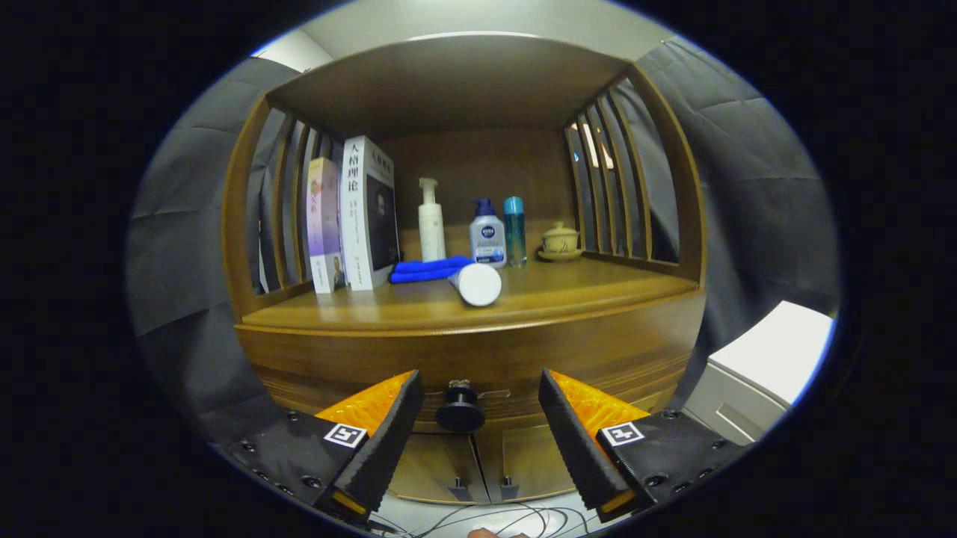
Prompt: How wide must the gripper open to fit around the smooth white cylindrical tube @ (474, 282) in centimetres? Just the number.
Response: 4.2

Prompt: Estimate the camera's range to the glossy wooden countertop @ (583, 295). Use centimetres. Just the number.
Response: 22.3

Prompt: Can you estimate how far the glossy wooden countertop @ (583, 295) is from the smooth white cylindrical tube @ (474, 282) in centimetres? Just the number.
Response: 10.6

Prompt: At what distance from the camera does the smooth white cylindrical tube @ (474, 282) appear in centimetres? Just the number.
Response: 21.3

